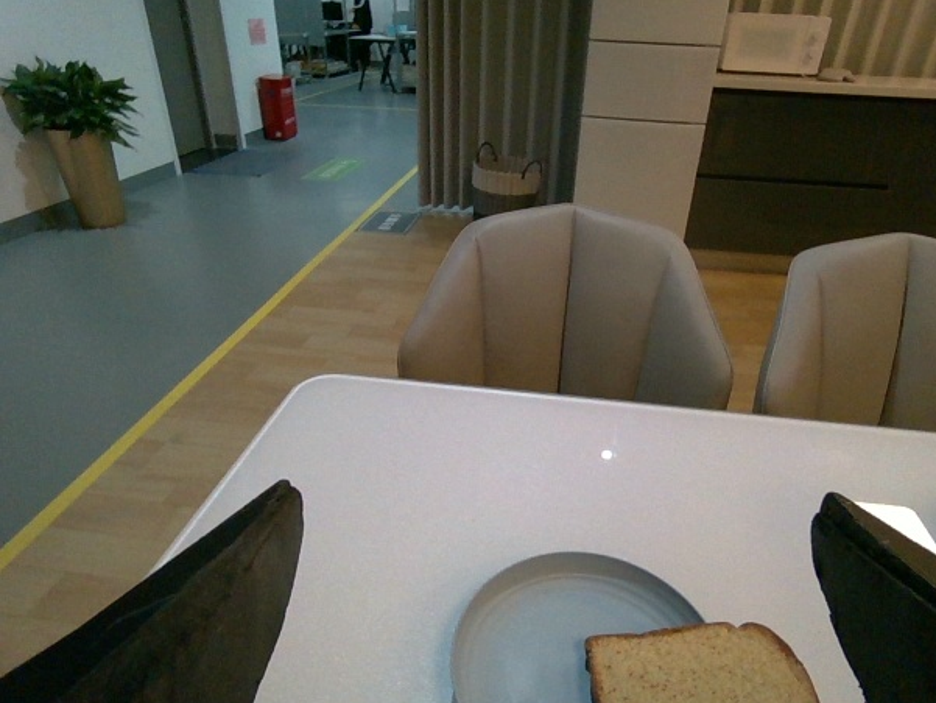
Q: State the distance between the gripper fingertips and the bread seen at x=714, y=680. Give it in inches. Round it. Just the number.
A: 15
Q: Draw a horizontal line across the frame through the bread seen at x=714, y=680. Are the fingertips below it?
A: no
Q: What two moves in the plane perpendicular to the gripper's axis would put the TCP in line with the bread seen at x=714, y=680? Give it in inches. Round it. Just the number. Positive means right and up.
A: 5, -12
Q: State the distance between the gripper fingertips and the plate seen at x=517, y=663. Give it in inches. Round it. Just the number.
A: 16
